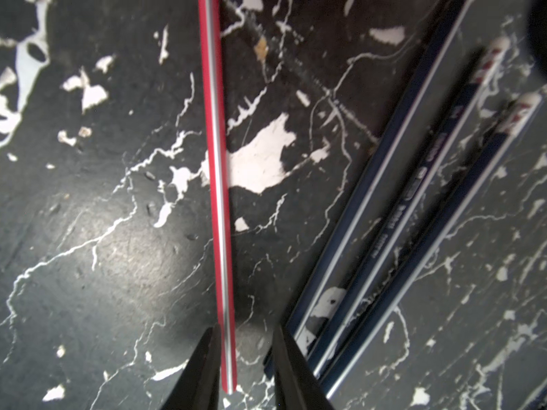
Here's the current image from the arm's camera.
Prompt: What's the distance to the surface at (32, 193) from the camera position (mm)?
Response: 79 millimetres

Prompt: The surface at (381, 305) and the surface at (228, 134): which one is nearer to the camera?
Response: the surface at (228, 134)

Prompt: Work out how far the surface at (489, 43) is from the surface at (284, 110). In mm, please.
Response: 91 millimetres

Prompt: Say the depth of the surface at (489, 43). In mm, please.
Response: 108 millimetres

Prompt: How far back from the lens is the surface at (143, 52) (mm)?
Response: 82 millimetres

Prompt: The surface at (432, 85) to the surface at (32, 193), how far (mm)?
Response: 168 millimetres

Prompt: Need depth of the surface at (284, 110) from the camera. In mm, please.
Response: 95 millimetres

